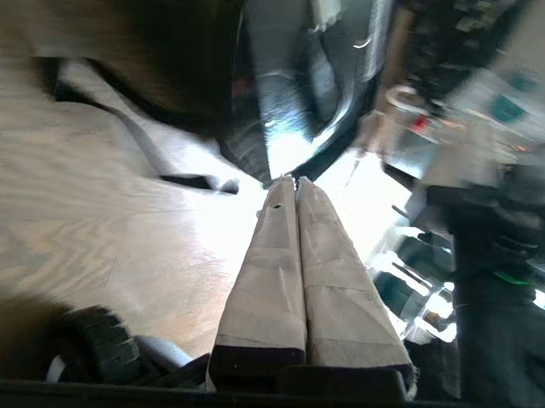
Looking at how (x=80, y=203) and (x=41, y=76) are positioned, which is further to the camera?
(x=80, y=203)

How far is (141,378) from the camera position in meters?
0.45

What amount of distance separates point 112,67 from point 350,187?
0.88 m

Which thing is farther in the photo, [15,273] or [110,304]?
[110,304]

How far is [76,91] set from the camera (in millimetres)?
357

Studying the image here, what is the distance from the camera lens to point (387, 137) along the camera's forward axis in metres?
1.13

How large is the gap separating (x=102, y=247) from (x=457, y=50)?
105.4cm

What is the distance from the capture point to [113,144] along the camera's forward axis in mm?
422

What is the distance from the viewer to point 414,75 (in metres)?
1.01

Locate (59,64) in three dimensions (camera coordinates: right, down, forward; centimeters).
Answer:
(-19.8, -13.0, 33.2)

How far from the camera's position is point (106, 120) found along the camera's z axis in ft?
1.31

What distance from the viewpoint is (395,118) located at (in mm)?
1088

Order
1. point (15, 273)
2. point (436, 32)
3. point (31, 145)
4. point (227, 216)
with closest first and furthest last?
point (31, 145), point (15, 273), point (227, 216), point (436, 32)

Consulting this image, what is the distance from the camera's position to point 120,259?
53.3 centimetres

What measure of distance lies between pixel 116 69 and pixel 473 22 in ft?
2.95

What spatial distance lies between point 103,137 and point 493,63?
1.10 meters

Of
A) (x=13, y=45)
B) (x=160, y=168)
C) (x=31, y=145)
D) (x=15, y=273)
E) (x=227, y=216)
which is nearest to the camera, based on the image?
(x=13, y=45)

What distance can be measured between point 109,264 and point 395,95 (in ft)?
2.73

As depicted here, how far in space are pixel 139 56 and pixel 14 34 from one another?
0.395 ft

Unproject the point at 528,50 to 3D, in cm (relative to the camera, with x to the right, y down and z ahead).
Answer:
(69.3, -41.7, 101.2)

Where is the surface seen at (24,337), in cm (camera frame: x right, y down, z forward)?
(-32.6, 17.6, 46.2)

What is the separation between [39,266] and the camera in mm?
426

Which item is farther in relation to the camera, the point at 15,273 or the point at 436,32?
the point at 436,32
